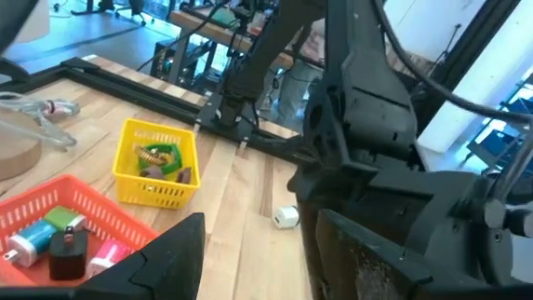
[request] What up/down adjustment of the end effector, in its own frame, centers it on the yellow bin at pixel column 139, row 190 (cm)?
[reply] Down: 10.6 cm.
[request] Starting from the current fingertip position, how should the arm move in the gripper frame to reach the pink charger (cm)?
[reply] Left: 13.8 cm / down: 13.0 cm / forward: 16.7 cm.
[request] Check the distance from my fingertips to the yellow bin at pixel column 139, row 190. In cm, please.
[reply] Approximately 32.2 cm.
